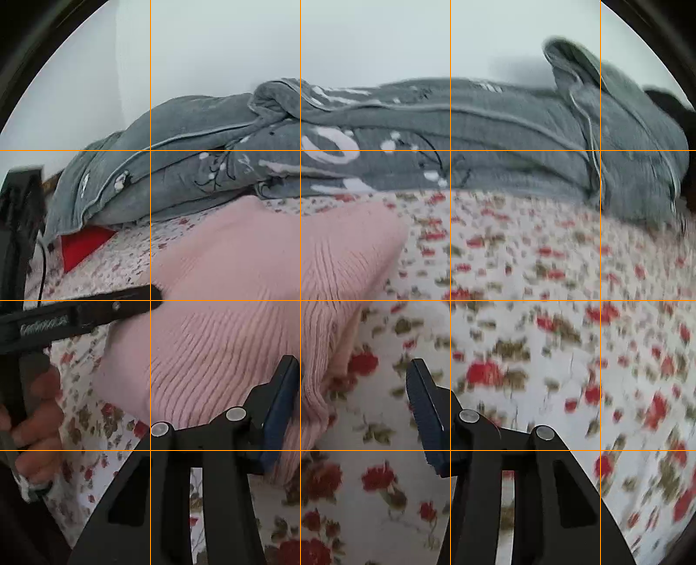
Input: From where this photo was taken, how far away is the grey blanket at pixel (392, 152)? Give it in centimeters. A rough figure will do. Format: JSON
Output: {"result_cm": 36}
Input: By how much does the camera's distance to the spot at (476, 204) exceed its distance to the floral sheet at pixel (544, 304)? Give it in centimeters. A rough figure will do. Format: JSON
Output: {"result_cm": 17}
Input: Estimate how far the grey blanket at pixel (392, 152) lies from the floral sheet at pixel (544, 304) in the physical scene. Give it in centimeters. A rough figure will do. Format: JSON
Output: {"result_cm": 31}
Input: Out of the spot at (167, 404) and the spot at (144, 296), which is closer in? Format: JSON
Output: {"result": "spot at (167, 404)"}
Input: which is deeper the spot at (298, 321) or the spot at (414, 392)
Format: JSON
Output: {"result": "spot at (298, 321)"}
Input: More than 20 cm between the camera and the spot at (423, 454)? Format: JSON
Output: {"result": false}
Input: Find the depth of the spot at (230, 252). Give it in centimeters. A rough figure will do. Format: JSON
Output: {"result_cm": 20}
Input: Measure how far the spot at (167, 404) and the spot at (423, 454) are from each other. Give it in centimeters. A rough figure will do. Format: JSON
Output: {"result_cm": 12}
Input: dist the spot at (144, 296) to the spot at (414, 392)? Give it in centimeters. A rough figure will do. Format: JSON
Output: {"result_cm": 17}
